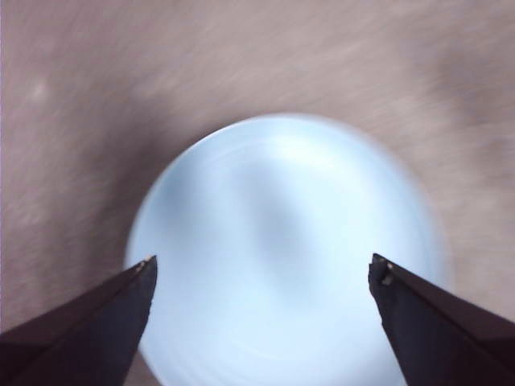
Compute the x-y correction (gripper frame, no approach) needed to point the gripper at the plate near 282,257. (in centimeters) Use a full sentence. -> Aligning the claw with the plate near 282,257 in the gripper's own frame takes 1.3 cm right and 5.7 cm down.
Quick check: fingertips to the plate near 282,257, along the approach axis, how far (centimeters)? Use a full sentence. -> Projected onto the approach axis, the distance from the fingertips to the plate near 282,257 comes to 10.3 cm.
